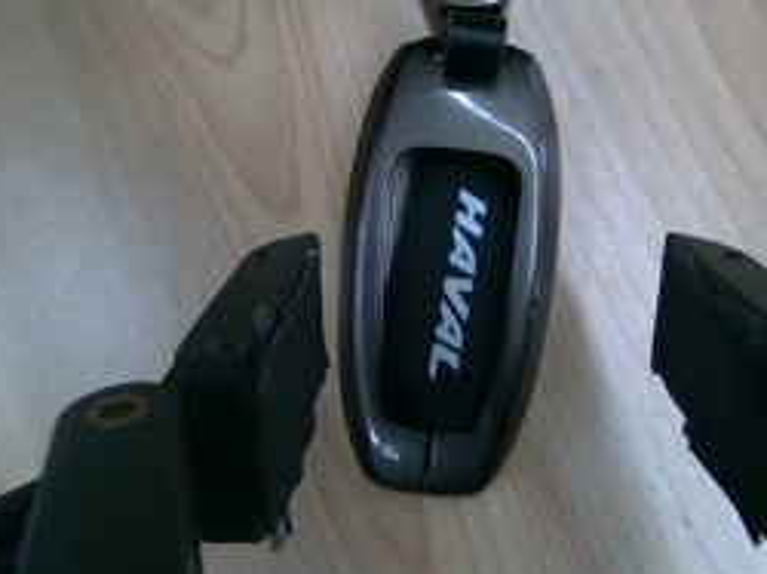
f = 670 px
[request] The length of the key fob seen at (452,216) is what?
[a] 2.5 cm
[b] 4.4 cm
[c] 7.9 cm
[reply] [c]
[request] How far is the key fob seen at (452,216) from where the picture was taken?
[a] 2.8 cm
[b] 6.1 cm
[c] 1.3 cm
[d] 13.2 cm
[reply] [d]
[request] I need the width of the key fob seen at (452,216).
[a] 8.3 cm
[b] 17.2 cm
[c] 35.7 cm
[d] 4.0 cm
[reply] [d]
